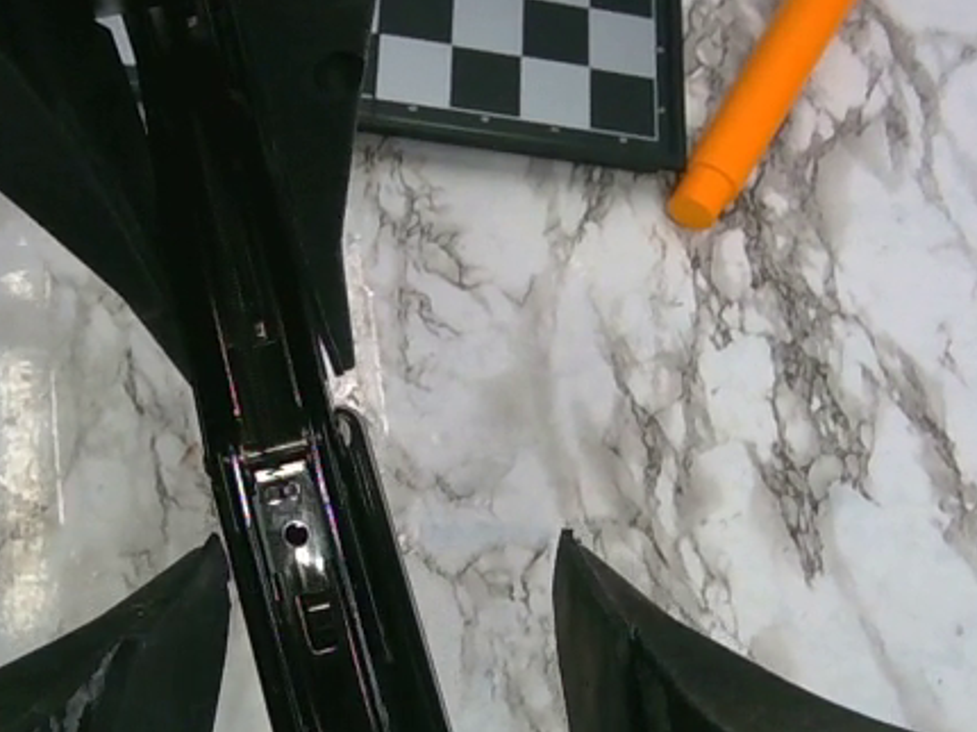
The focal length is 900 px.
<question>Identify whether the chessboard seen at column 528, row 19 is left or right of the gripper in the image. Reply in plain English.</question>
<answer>To line up with the chessboard, the gripper must shift right.</answer>
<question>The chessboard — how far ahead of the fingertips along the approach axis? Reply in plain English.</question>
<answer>For the fingertips to be even with the chessboard, the arm must advance 373 mm.</answer>
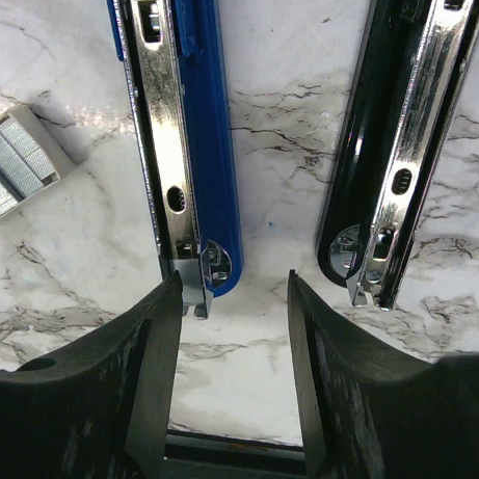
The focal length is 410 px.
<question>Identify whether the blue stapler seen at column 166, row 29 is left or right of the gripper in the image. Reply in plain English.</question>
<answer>To line up with the blue stapler, the gripper must shift left.</answer>
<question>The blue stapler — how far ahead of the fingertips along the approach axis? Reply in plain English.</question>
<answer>For the fingertips to be even with the blue stapler, the arm must advance 33 mm.</answer>
